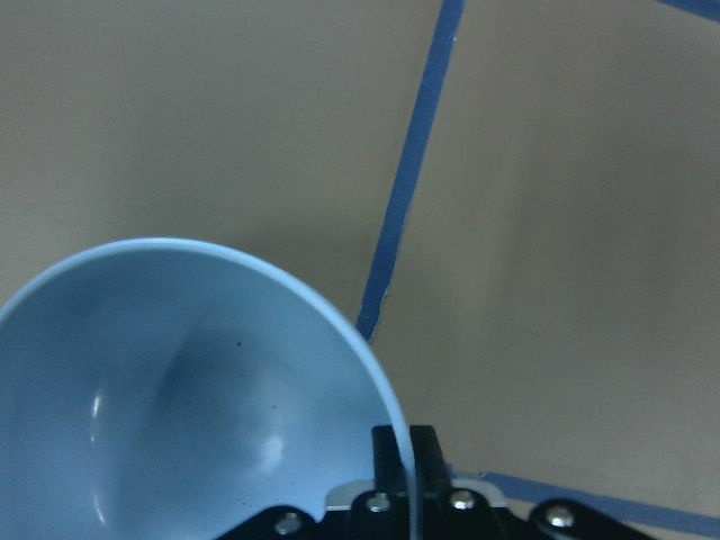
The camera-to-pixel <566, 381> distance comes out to 240 mm.
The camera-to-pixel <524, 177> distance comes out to 235 mm.
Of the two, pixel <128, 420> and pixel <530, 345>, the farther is pixel <530, 345>.
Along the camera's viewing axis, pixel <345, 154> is 225 mm out.
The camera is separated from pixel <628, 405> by 245 mm.
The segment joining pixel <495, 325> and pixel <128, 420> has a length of 153 mm.
